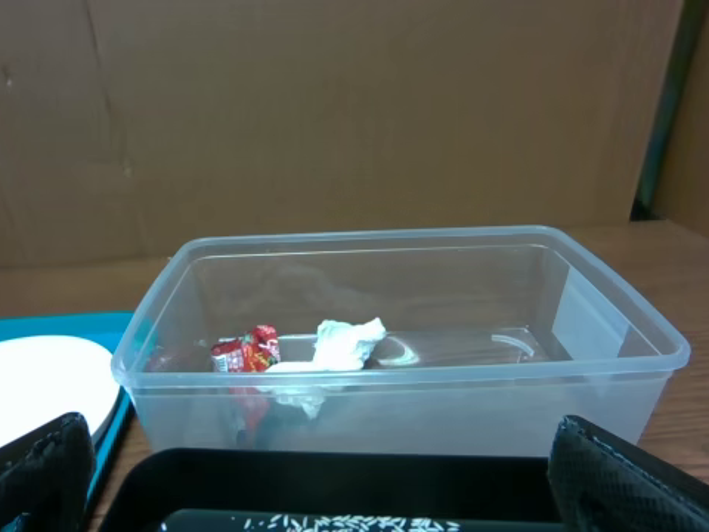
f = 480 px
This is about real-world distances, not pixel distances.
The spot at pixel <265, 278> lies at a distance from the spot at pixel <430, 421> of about 20.0 centimetres.
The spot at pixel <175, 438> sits 26.6 centimetres from the camera.
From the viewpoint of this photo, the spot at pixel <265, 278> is 40.7 centimetres away.
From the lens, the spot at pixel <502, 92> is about 55.9 centimetres away.
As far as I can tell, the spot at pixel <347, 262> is 40.9 centimetres from the camera.
